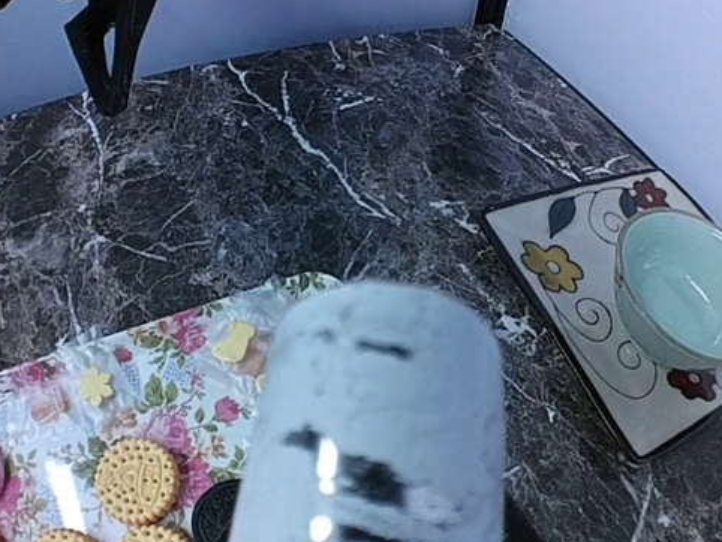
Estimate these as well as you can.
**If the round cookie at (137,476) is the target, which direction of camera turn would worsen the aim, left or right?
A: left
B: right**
B: right

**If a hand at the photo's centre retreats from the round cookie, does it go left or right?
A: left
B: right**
B: right

